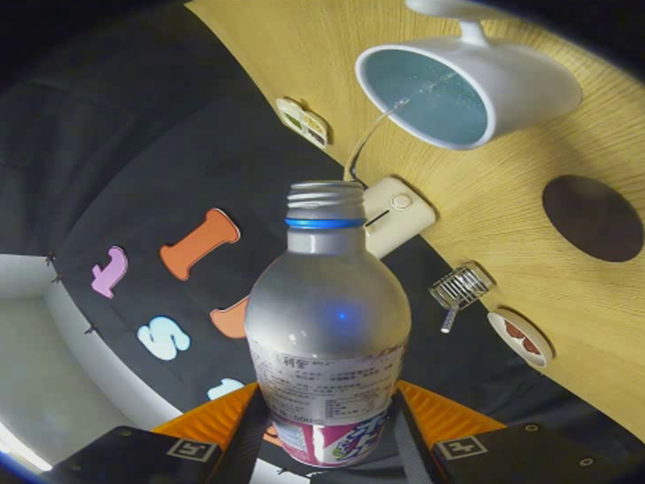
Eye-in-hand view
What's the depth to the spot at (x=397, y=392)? 117 mm or so.
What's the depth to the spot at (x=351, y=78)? 292 mm or so.
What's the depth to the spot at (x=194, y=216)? 734 mm or so.
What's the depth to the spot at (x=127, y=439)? 57 mm or so.
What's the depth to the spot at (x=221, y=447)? 69 mm or so.
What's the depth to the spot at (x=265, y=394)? 108 mm or so.
